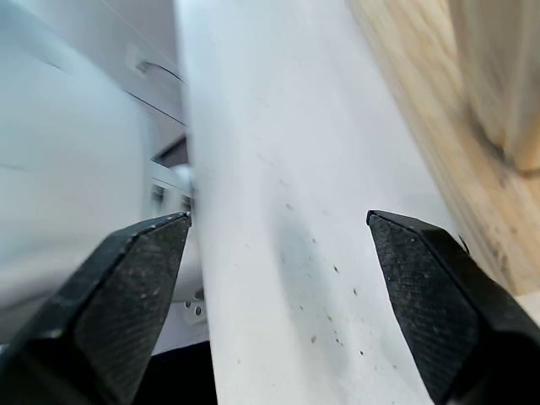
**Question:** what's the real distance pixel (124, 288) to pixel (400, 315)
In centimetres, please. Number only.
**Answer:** 7.8

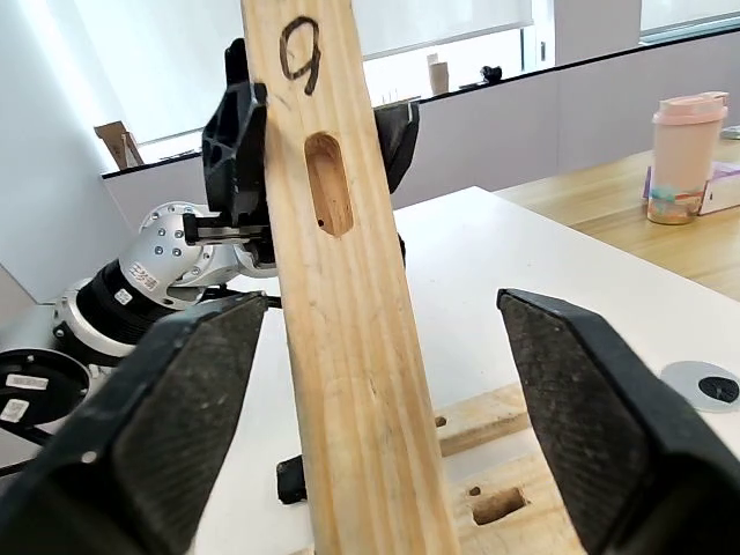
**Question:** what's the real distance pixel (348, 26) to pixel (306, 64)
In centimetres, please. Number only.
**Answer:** 2.2

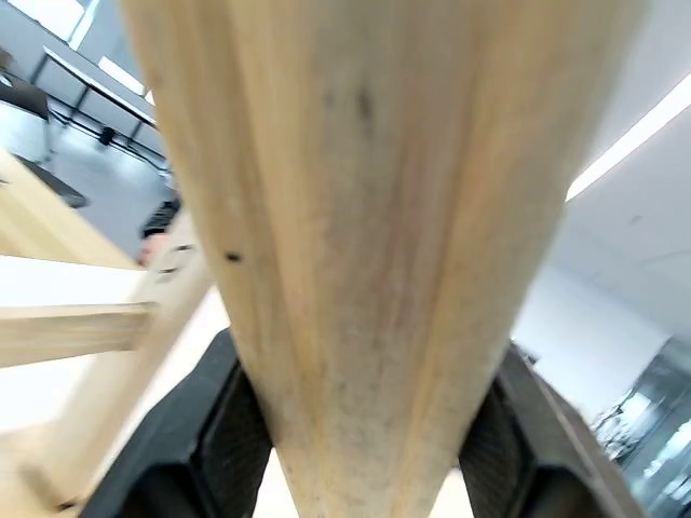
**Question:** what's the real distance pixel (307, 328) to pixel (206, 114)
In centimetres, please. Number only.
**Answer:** 3.3

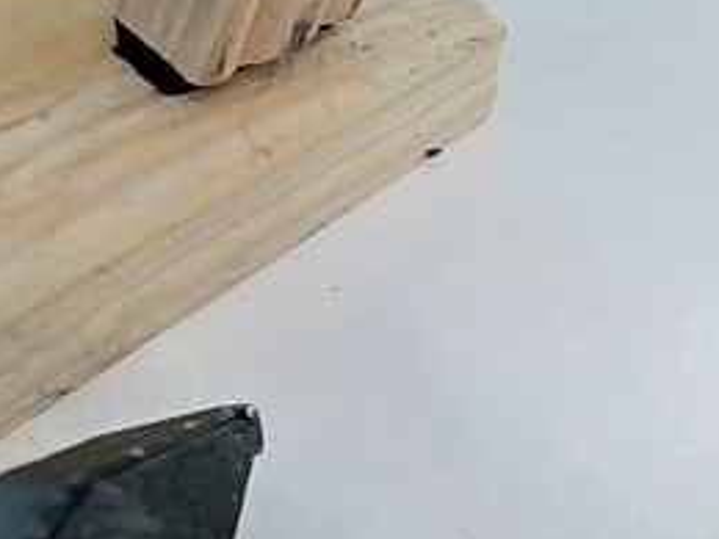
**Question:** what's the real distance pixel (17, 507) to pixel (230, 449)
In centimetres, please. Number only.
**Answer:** 2.9

